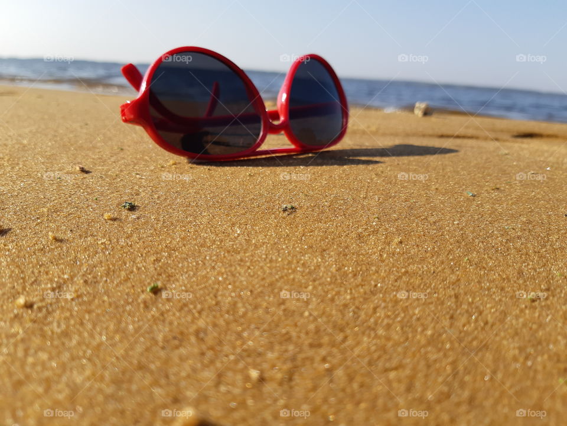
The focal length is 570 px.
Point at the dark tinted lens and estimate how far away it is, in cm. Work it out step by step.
Location: (202, 105)
Edges: (155, 70), (253, 144)
Size in pixels = √((253 − 155)² + (144 − 70)²) = 123 px
Actual size ≈ 6.4 cm
Distance from the camera = focal length × actual size ÷ size in pixels = 570 × 6.4 ÷ 123 = 29.7 cm
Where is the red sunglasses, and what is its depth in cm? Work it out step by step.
Location: (234, 106)
Edges: (124, 104), (347, 113)
Size in pixels = √((347 − 124)² + (113 − 104)²) = 223 px
Actual size ≈ 11.8 cm
Distance from the camera = focal length × actual size ÷ size in pixels = 570 × 11.8 ÷ 223 = 30.2 cm
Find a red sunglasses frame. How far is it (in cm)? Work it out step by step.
Location: (267, 117)
Edges: (122, 105), (347, 117)
Size in pixels = √((347 − 122)² + (117 − 105)²) = 225 px
Actual size ≈ 12.1 cm
Distance from the camera = focal length × actual size ÷ size in pixels = 570 × 12.1 ÷ 225 = 30.7 cm
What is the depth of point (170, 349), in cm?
16.1
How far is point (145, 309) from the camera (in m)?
0.17
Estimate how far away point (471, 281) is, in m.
0.19
